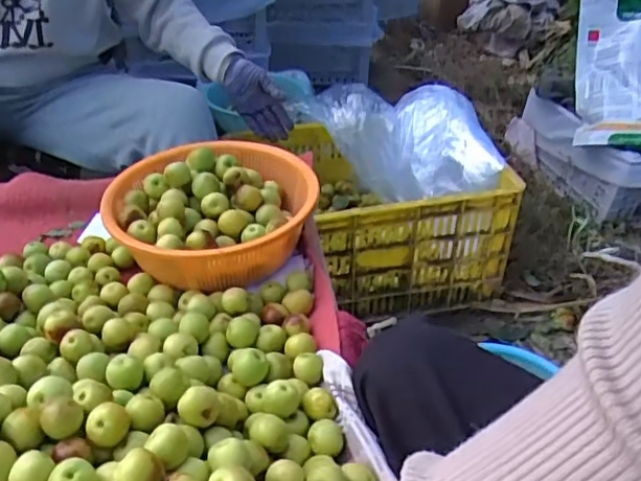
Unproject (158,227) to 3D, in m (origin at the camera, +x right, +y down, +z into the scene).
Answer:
(-0.200, -0.016, 0.737)

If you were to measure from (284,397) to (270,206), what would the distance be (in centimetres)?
29.8

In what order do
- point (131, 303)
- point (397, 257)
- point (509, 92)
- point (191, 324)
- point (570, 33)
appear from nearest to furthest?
point (191, 324) → point (131, 303) → point (397, 257) → point (509, 92) → point (570, 33)

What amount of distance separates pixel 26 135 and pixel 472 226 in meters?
0.927

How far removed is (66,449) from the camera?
460 mm

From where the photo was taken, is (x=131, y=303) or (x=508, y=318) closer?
(x=131, y=303)

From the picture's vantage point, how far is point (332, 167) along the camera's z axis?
4.556ft

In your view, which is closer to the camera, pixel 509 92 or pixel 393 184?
pixel 393 184

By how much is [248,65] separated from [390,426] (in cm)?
79.3

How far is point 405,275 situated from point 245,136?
45.9 cm

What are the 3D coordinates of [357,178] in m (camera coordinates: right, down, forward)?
(0.081, -0.141, 1.388)

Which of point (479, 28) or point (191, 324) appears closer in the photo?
point (191, 324)

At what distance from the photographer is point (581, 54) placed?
1525 millimetres

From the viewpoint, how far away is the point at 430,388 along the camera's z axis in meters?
0.481

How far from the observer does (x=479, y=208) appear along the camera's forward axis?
1.099 meters

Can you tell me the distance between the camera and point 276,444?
0.532 metres

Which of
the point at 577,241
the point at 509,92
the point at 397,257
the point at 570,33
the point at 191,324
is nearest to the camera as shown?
the point at 191,324

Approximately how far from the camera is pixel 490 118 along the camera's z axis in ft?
6.068

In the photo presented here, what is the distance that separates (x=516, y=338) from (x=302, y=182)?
616 millimetres

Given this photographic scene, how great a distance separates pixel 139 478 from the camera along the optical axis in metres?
0.427

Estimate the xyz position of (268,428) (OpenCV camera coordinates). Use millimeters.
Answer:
(-46, 164, 531)

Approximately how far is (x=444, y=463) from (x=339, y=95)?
1.187 metres

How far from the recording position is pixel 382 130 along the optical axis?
134.7 centimetres
